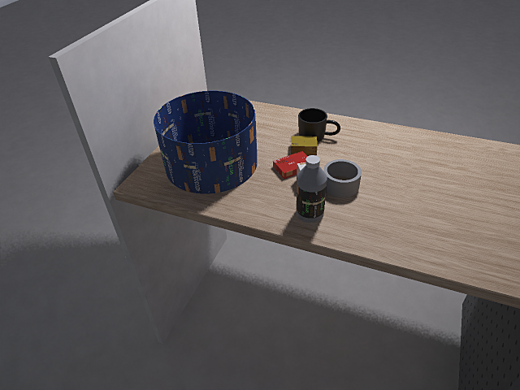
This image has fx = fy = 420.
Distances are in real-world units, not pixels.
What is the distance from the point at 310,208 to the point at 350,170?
0.198 m.
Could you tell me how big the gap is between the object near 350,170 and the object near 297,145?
0.094 m.
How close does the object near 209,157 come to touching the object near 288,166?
0.044 m.
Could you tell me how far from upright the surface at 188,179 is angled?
1 degree.
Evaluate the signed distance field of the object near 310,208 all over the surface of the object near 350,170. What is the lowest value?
0.052 m.
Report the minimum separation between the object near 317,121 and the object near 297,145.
0.008 m.
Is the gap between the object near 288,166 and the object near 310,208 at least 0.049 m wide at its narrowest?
Yes.
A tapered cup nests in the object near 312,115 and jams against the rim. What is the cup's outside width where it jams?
0.075 m.
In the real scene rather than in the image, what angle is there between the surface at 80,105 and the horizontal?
90 degrees.
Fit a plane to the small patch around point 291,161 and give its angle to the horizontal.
0 degrees.
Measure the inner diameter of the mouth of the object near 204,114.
0.252 m.
